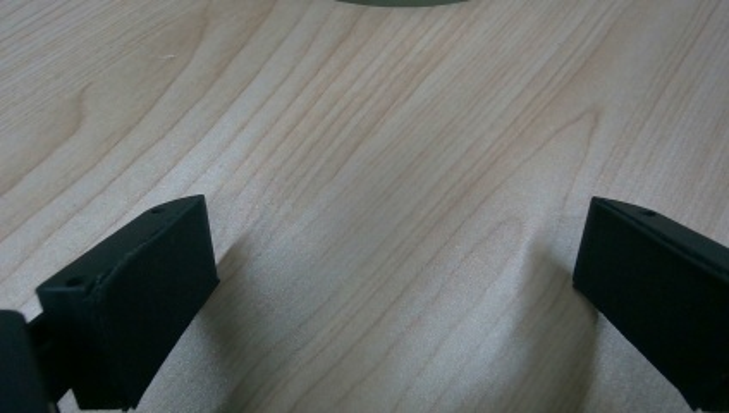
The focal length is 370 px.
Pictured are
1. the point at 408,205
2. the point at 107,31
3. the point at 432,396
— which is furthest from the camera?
the point at 107,31

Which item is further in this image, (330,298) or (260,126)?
(260,126)

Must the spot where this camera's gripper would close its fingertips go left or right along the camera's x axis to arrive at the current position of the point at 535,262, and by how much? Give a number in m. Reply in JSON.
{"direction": "right", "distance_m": 0.034}

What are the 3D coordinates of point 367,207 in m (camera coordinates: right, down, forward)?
(0.001, 0.000, 0.103)

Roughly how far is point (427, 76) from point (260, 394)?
104mm

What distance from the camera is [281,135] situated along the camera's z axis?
11.3 centimetres

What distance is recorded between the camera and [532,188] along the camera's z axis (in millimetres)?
106

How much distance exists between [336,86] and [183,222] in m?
0.07

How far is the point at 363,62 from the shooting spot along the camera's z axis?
0.411ft

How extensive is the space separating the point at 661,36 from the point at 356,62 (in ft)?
0.35

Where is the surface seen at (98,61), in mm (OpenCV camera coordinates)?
(-90, -49, 126)

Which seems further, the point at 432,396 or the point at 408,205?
the point at 408,205

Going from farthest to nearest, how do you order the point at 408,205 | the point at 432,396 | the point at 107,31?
the point at 107,31, the point at 408,205, the point at 432,396

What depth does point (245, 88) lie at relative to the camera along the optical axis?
12.1cm

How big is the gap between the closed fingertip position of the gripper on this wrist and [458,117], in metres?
0.04

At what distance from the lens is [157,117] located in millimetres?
116

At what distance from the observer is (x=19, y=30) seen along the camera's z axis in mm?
132

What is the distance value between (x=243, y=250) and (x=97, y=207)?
4.5cm

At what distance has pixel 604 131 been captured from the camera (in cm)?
11.4

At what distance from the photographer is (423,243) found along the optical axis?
99 millimetres

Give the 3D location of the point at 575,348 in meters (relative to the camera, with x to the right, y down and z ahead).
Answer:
(0.051, 0.034, 0.088)

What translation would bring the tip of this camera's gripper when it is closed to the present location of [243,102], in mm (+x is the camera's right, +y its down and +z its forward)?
(-49, -40, 6)

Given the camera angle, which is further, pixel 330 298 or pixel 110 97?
pixel 110 97

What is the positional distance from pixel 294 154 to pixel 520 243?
0.07 meters

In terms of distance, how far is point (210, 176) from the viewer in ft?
0.35

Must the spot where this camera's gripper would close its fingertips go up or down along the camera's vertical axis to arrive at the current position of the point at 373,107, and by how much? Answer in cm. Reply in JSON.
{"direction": "up", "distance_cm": 3.8}

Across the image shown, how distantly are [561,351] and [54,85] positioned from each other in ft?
0.56
